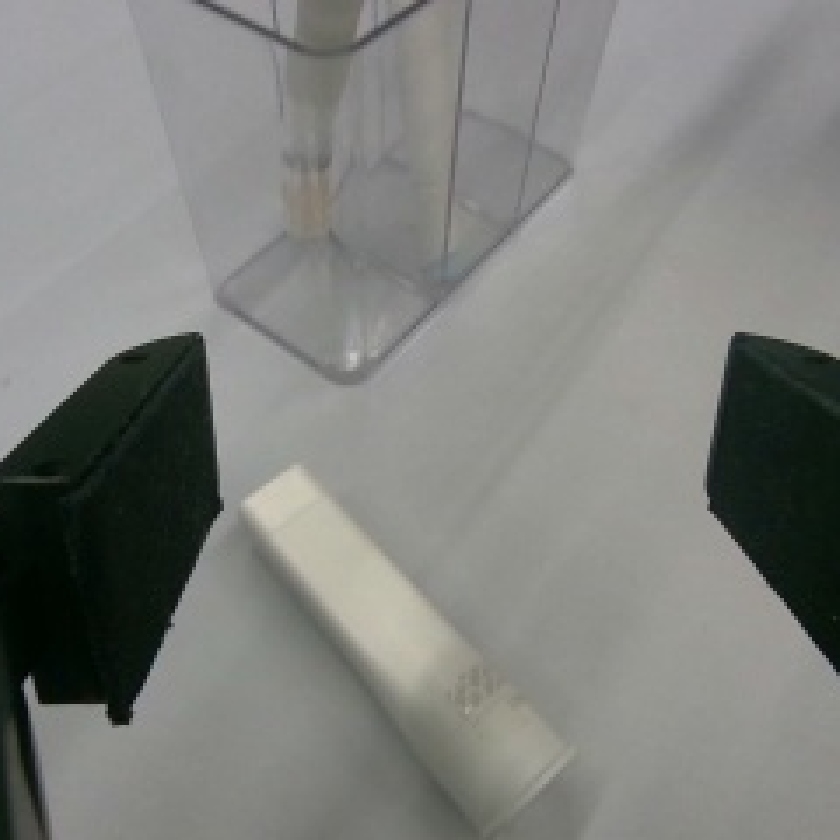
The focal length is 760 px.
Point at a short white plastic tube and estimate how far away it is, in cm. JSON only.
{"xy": [404, 673], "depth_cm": 15.7}
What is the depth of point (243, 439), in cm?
21.1
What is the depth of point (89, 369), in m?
0.22
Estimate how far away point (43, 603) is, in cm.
7.3
